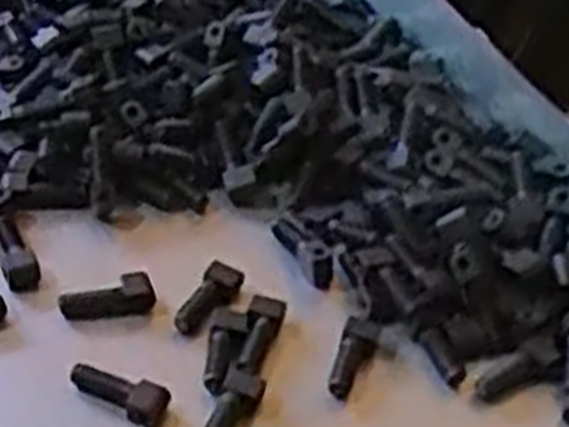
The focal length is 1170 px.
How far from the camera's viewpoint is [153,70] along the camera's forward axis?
0.52 meters

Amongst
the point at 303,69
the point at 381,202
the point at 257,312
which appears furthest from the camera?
the point at 303,69

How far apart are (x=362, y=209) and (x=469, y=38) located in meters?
0.11

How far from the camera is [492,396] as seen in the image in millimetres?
428

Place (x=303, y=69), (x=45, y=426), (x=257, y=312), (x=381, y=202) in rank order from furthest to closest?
(x=303, y=69) > (x=381, y=202) > (x=257, y=312) > (x=45, y=426)

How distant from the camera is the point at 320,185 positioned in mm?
487

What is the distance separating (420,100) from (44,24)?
175 millimetres

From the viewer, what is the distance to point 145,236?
0.47 metres

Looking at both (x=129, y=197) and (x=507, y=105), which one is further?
(x=507, y=105)

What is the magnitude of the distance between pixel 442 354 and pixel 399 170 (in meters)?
0.09

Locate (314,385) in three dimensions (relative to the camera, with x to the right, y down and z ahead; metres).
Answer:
(0.010, 0.061, 0.415)

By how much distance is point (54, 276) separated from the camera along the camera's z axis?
0.44 m

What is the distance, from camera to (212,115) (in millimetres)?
503

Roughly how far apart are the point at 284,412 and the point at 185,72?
18.0cm

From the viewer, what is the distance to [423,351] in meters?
0.44

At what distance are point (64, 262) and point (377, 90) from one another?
162 mm

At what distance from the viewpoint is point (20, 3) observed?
0.55 metres

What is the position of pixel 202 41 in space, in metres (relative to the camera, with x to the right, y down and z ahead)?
(-0.038, -0.078, 0.537)

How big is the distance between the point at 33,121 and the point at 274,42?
0.382ft

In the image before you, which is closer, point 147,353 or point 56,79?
point 147,353

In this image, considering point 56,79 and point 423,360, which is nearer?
point 423,360

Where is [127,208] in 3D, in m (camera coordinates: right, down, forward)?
(-0.064, -0.002, 0.475)

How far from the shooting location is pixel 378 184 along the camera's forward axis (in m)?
0.48
